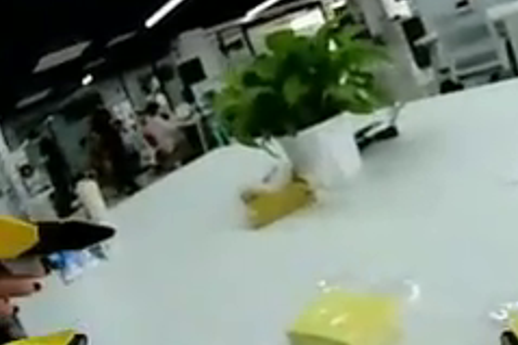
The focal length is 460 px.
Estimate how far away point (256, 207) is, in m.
0.847
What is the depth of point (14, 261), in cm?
30.4
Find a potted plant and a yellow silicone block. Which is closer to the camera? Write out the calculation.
Potted plant: at (293, 100), depth ≈ 79.0 cm
Yellow silicone block: at (345, 330), depth ≈ 37.1 cm
Depths: 37.1 < 79.0
Closer to the camera: yellow silicone block
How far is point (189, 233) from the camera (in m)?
1.004
